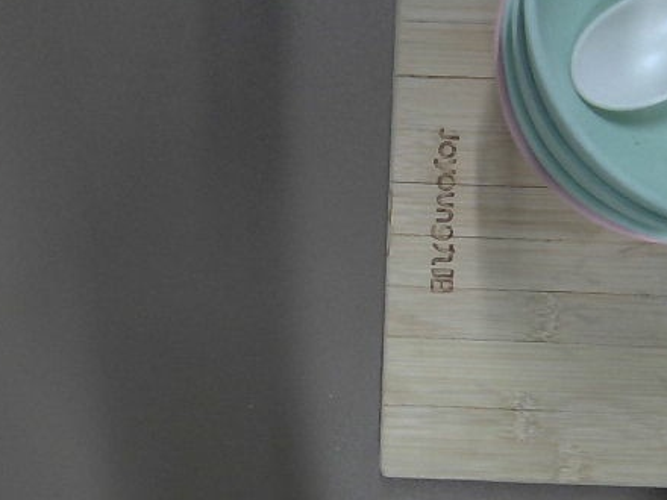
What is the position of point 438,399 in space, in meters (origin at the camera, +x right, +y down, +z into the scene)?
(0.047, 0.067, 0.308)

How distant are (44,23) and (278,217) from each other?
134 mm

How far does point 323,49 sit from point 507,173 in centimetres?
9.7

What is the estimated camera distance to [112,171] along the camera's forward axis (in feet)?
1.06

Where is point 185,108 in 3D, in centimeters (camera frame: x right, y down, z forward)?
(-6.6, -6.3, 31.8)

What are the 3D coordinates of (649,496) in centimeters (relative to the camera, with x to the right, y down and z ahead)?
(14.5, 11.3, 31.1)

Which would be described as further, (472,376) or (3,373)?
(3,373)

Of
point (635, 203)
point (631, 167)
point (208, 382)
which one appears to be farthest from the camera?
point (208, 382)

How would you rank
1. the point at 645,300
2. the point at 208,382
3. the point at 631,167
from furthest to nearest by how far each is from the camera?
the point at 208,382 → the point at 645,300 → the point at 631,167

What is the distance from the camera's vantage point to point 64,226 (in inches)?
12.78

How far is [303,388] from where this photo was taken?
320mm

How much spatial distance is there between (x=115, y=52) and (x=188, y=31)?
0.03 meters

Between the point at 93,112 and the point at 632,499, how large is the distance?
301 mm

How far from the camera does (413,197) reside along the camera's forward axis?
305mm

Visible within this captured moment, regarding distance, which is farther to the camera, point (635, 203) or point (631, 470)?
point (631, 470)

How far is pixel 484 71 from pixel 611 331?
0.413ft

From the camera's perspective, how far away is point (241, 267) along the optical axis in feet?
1.05

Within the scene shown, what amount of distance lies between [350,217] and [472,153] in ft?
0.20

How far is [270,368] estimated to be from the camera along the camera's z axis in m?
0.32

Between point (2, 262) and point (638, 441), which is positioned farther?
point (2, 262)

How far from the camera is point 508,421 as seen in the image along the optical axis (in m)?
0.31

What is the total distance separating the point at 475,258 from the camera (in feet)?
1.00

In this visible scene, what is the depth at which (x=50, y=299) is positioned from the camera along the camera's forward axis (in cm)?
32.7
